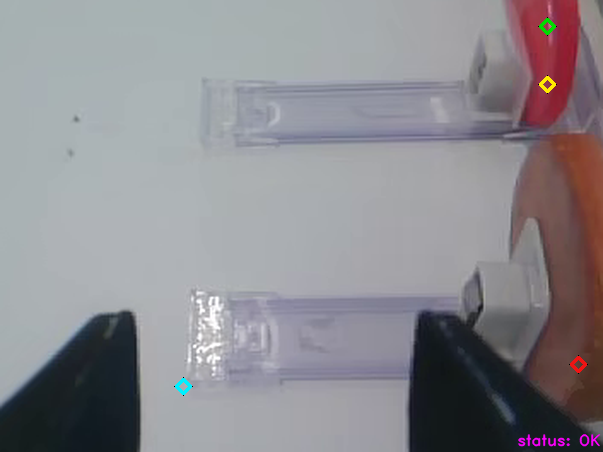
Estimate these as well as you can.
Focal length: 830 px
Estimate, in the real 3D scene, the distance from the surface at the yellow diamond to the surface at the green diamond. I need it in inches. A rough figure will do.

1 in

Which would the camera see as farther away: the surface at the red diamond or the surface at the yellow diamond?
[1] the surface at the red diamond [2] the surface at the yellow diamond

2

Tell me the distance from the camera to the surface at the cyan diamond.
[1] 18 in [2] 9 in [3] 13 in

3

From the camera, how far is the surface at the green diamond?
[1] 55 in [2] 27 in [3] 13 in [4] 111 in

3

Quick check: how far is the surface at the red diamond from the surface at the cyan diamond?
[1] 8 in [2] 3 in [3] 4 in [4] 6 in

4

